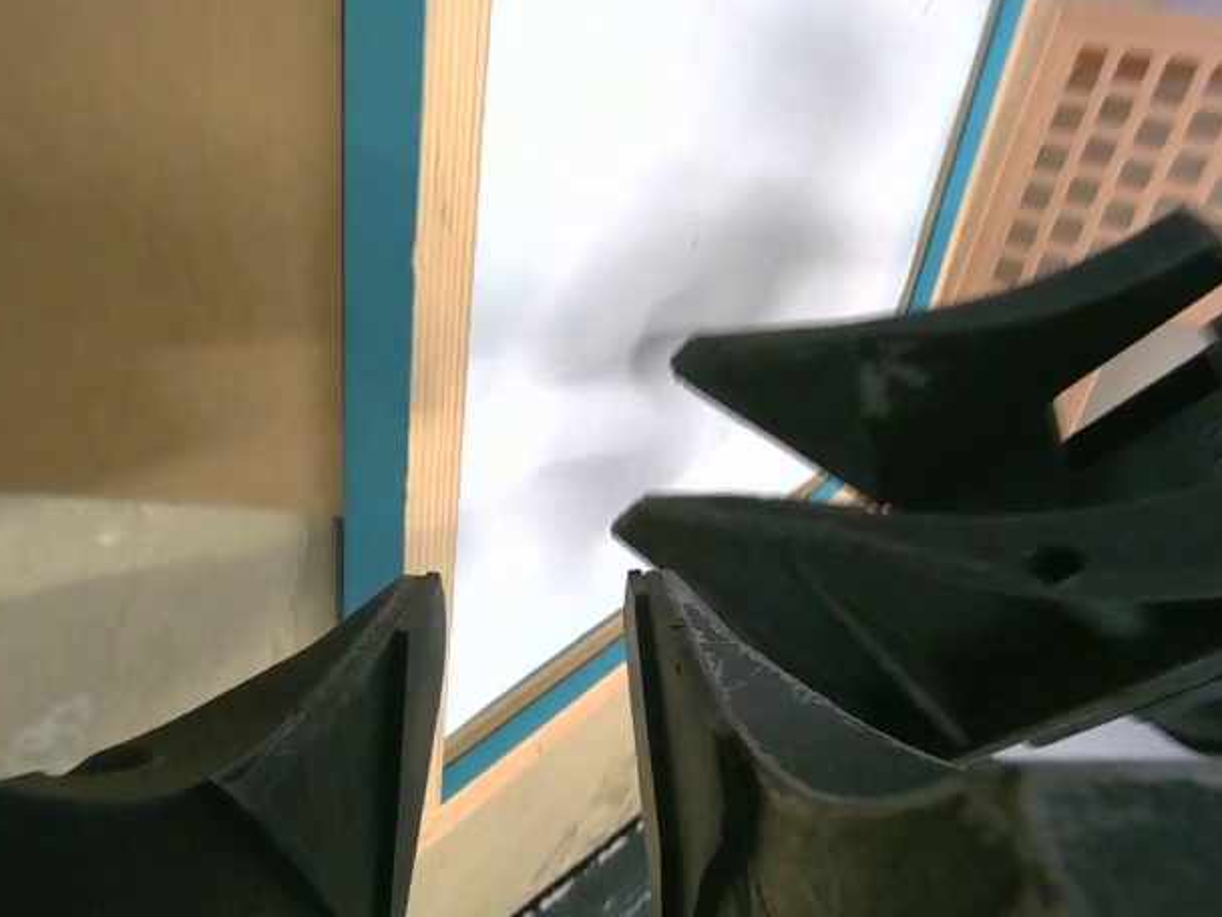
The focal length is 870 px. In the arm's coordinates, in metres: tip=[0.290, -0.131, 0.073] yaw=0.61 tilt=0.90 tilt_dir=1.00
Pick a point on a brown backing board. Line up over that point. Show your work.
Brown backing board: at (29, 127)
Going straight down, the gripper lands at: (365, 487)
Error right in the image ≈ -0.040 m
Error up in the image ≈ 0.074 m
Image right, in the arm's axes = (cos(yaw), sin(yaw)) = (cos(0.61), sin(0.61)) = (0.820, 0.573)
Image up, in the arm's axes = (-sin(yaw), cos(yaw)) = (-0.573, 0.820)
Move = error right × image right + error up × image up = -0.040 × (0.820, 0.573) + 0.074 × (-0.573, 0.820) = (-0.075, 0.038) m
Goal = tip + move = (0.290, -0.131) + (-0.075, 0.038) = (0.215, -0.093) m
Length of the move = √((-0.075)² + 0.038²) = 0.084 m
Lined up before the move (within 0.02 m)? 0.084 ≥ 0.02, so no
